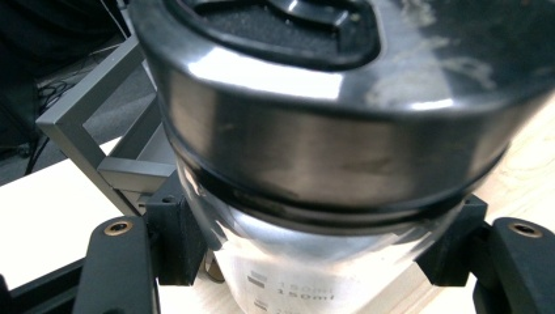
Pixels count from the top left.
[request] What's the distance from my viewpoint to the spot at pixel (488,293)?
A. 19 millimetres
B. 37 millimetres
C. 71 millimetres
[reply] C.
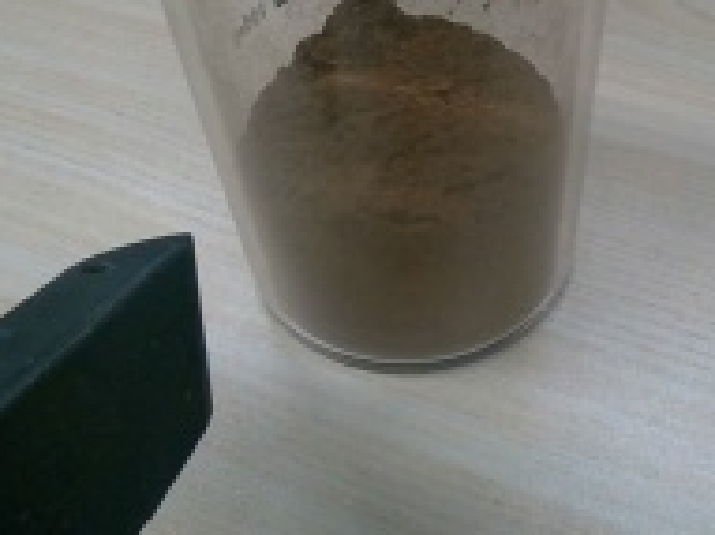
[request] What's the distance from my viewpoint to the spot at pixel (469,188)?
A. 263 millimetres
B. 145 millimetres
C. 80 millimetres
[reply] B.
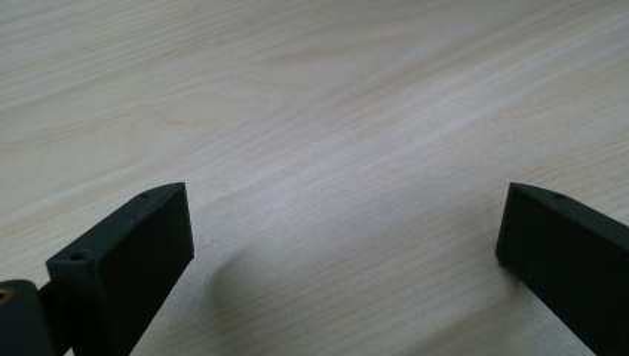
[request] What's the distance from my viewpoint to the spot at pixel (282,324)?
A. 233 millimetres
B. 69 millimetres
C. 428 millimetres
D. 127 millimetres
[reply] D.
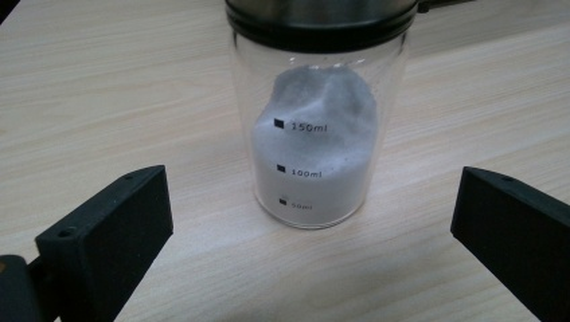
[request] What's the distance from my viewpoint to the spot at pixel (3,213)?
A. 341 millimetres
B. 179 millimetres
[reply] B.
